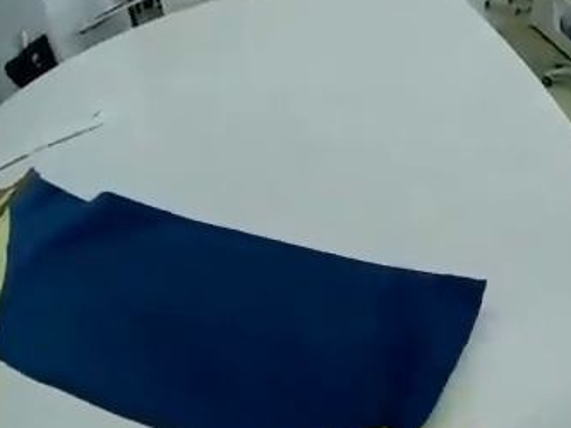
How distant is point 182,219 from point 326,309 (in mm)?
111

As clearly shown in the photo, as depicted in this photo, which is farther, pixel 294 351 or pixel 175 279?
pixel 175 279

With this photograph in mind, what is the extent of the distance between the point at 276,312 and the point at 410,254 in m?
0.071

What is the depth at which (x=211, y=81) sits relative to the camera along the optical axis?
1.261 feet

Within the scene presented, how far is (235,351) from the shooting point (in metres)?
0.142

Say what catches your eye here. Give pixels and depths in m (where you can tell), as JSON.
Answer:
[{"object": "blue sleeve", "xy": [223, 321], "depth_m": 0.154}, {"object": "strip", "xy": [52, 141]}]

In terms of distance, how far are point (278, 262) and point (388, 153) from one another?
0.108 meters

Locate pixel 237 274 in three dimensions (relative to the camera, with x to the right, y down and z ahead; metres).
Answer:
(-0.023, 0.028, 0.170)

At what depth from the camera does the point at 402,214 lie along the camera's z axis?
187 mm

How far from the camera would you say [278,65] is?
37.2 cm

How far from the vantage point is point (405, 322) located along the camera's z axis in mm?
132

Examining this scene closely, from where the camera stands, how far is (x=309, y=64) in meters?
0.359

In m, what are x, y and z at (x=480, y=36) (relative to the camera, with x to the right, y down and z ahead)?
(0.221, -0.232, 0.364)

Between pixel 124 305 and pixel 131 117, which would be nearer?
pixel 124 305

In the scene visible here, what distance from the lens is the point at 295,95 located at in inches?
12.25

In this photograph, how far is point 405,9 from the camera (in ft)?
1.564

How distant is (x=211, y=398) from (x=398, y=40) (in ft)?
1.311

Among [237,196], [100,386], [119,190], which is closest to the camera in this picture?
[100,386]
